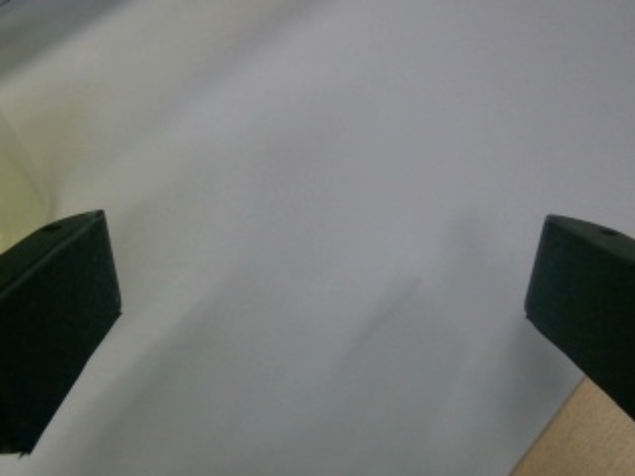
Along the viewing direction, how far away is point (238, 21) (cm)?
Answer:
17.3 centimeters
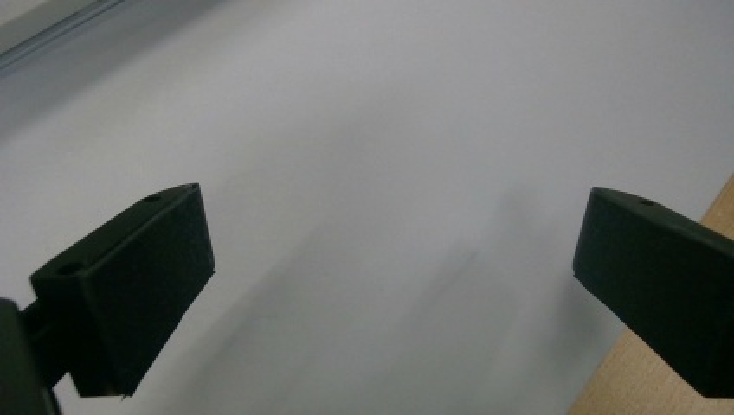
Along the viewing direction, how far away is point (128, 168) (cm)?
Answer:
14.1 centimeters
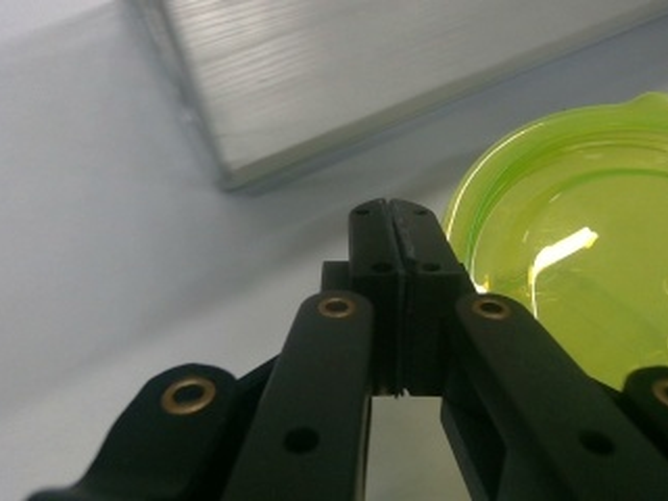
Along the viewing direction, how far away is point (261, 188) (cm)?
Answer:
18.4 centimeters
